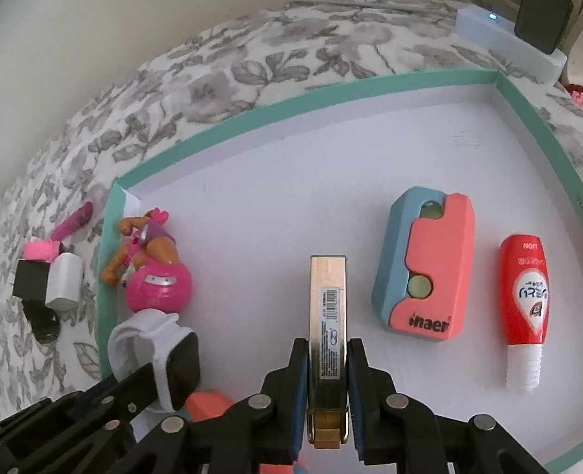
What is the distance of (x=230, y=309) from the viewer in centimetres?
15.3

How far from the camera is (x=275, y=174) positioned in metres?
0.18

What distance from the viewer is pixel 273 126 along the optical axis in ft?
0.59

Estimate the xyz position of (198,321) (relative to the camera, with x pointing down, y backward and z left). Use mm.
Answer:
(48, -157, 56)

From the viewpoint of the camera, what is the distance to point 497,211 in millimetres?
131

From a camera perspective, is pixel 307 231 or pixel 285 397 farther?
pixel 307 231

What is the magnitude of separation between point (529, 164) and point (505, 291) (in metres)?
0.10

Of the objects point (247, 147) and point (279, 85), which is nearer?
point (247, 147)

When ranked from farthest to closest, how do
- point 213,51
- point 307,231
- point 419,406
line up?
point 213,51
point 307,231
point 419,406

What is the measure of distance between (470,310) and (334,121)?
0.472 ft

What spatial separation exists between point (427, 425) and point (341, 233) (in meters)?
0.11

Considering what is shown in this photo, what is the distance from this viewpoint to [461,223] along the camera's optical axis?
0.11m

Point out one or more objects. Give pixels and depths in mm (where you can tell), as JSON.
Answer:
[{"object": "teal tray", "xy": [565, 168]}, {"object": "gold case", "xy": [328, 298], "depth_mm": 112}]

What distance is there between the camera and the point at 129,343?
122mm

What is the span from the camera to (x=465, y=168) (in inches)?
5.74

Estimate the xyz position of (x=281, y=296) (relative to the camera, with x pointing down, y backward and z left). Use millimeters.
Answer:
(31, -148, 6)

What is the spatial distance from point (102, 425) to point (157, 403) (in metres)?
0.04

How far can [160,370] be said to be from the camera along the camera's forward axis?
4.34 inches
